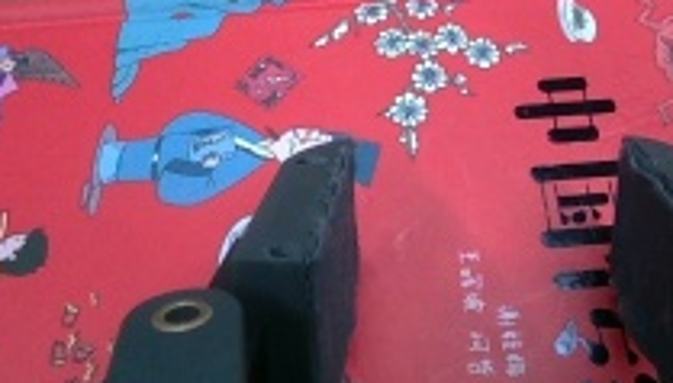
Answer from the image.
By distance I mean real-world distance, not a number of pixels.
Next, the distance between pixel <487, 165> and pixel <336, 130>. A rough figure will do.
3 centimetres
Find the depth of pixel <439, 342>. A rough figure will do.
10 centimetres
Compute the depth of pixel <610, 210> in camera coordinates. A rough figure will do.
11 centimetres
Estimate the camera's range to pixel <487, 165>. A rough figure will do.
12 centimetres
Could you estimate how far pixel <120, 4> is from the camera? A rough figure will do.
15 centimetres
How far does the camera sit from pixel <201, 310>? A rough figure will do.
7 centimetres
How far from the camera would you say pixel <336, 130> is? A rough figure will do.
13 centimetres
